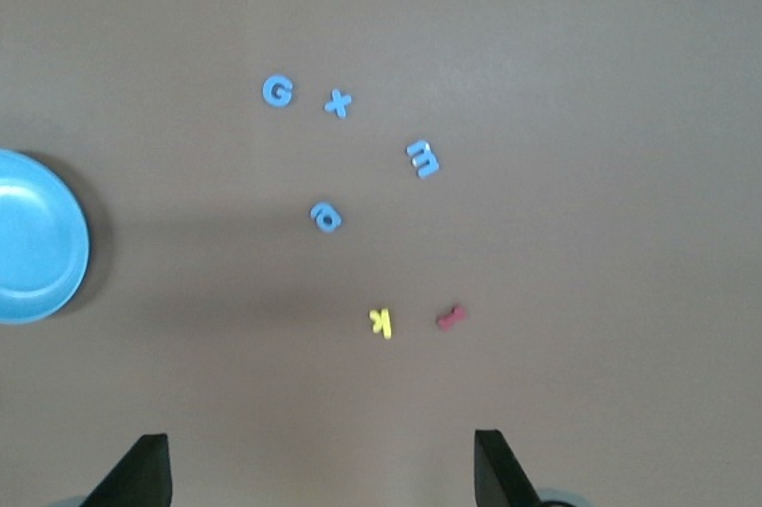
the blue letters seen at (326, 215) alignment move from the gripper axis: Left: 2 cm, up: 5 cm.
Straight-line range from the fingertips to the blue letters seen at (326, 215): 43 cm.
